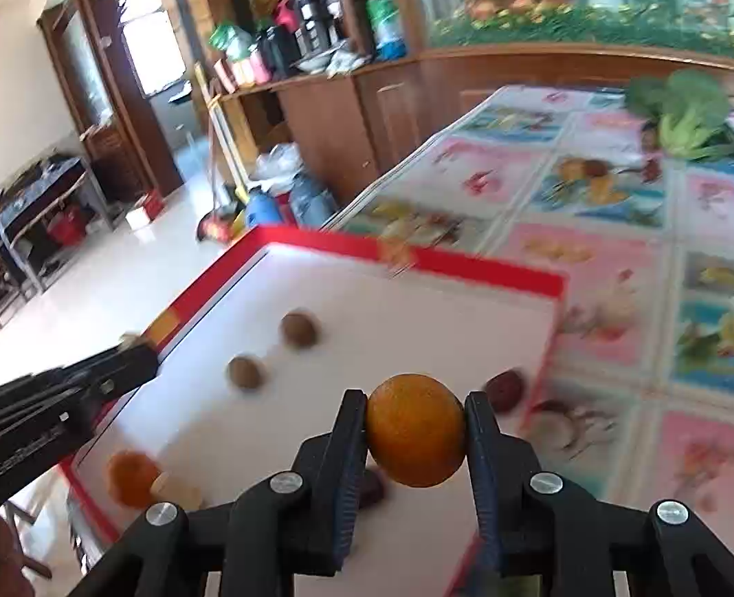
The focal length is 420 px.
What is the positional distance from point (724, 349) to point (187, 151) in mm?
4459

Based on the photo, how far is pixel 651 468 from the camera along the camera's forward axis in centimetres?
15.7

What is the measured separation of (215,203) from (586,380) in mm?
2364

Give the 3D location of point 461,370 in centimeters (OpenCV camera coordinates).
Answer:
(5.3, 4.1, 23.4)

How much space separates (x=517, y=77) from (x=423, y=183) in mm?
1028

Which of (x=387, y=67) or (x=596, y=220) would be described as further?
(x=387, y=67)

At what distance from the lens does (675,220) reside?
0.28 m

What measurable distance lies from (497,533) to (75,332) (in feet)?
8.56

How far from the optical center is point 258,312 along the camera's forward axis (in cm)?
31.4

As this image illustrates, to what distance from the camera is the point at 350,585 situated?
0.16 m

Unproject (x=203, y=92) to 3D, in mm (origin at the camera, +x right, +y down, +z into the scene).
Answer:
(-837, -1006, 1821)

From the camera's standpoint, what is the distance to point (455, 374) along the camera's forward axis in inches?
9.18

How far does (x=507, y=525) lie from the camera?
6.9 cm

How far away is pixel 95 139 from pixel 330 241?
4486 mm

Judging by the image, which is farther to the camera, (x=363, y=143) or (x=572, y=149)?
(x=363, y=143)

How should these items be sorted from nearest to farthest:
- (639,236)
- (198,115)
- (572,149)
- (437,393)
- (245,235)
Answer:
1. (437,393)
2. (639,236)
3. (245,235)
4. (572,149)
5. (198,115)

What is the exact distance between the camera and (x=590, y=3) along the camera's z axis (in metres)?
0.92

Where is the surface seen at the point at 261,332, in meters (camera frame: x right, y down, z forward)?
(-0.075, 0.024, 0.296)

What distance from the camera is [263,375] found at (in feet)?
0.87

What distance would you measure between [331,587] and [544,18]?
144.0 centimetres

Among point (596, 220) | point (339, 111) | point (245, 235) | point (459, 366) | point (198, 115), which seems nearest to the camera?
point (459, 366)

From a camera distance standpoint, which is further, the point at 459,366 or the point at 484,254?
the point at 484,254

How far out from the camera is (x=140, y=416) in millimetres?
261
